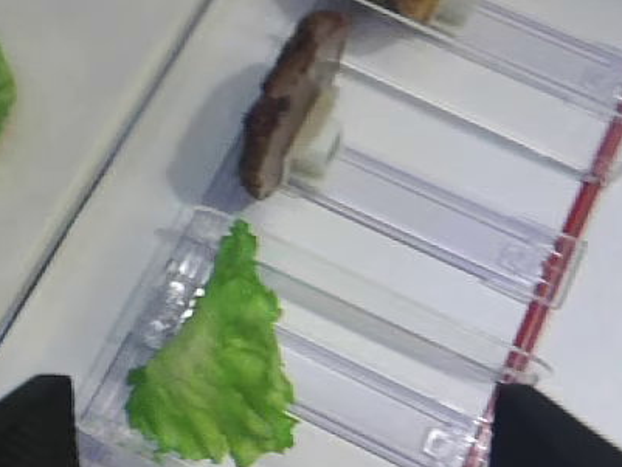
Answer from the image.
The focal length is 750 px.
Between the lettuce at (x=216, y=363) and point (x=33, y=290), the distance is 127 millimetres.
Going straight from point (x=160, y=224) to point (x=174, y=64) covers 90 millimetres.
Looking through the camera, point (x=441, y=466) is about 356 millimetres away.
